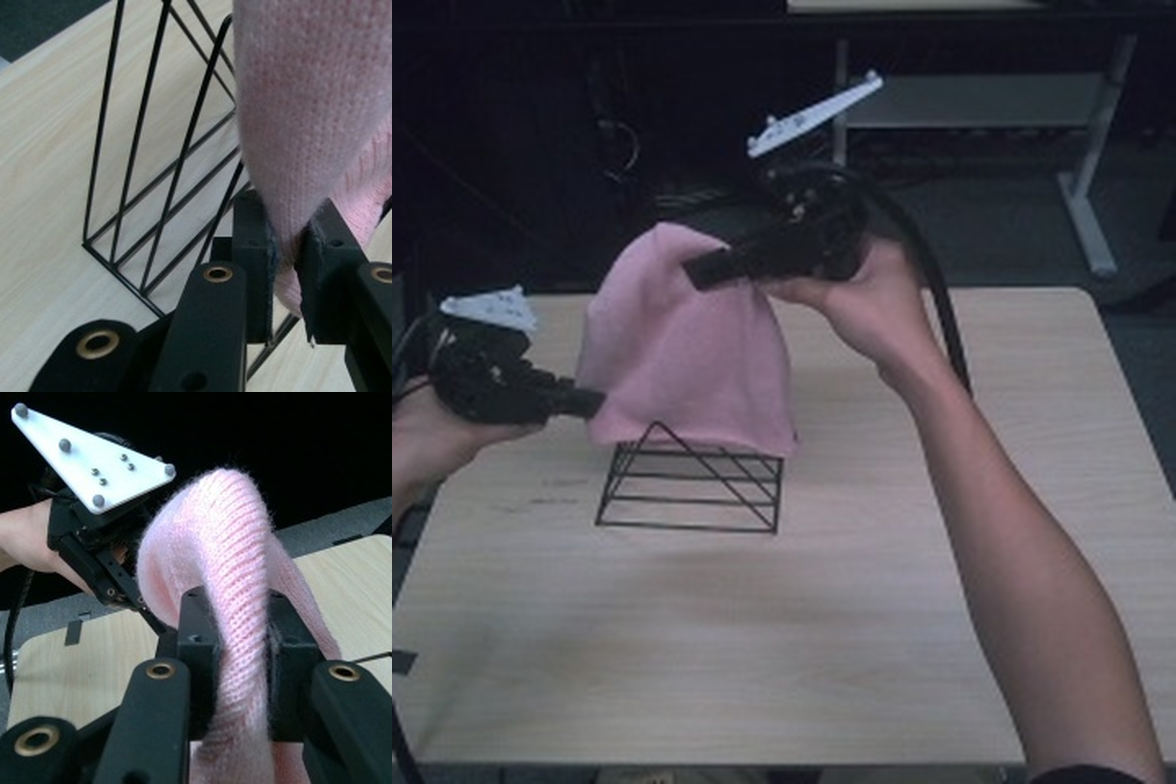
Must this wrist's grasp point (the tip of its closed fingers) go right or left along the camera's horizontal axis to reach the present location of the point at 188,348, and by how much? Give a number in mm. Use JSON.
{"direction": "left", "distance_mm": 28}

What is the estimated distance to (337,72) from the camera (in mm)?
59

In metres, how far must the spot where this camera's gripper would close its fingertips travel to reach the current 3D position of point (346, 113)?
0.051

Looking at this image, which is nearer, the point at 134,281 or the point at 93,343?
the point at 93,343

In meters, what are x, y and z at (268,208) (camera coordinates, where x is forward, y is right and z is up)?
(0.090, 0.019, -0.003)

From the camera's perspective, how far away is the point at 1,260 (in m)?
0.291

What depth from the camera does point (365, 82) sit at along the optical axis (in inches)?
2.30

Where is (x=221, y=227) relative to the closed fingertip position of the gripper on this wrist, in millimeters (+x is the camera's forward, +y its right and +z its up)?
(184, -5, -20)

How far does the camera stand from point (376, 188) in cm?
13.5

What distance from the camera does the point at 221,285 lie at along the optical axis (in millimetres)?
69

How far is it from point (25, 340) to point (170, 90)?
252 millimetres

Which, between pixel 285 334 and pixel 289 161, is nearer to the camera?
pixel 289 161

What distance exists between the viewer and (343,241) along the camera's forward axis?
7.8cm

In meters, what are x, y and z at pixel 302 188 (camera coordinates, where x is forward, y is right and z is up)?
(0.080, 0.025, 0.002)

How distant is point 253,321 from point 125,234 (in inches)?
8.87

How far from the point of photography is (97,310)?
26.8 centimetres

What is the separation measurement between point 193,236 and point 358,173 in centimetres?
18.8

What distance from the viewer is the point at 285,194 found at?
8.3cm

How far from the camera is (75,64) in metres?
0.392

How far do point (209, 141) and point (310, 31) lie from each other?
281 millimetres

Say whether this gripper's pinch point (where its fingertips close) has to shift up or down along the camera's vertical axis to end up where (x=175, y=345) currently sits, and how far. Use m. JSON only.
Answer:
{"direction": "down", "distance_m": 0.016}

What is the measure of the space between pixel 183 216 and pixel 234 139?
9.2cm

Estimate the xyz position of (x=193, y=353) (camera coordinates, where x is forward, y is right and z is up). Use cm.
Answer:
(5.3, 0.0, -2.3)

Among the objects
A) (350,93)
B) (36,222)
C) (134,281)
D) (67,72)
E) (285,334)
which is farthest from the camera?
(67,72)

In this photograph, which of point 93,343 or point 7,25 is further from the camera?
point 7,25

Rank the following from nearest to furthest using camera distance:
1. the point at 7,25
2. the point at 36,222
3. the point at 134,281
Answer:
1. the point at 134,281
2. the point at 36,222
3. the point at 7,25
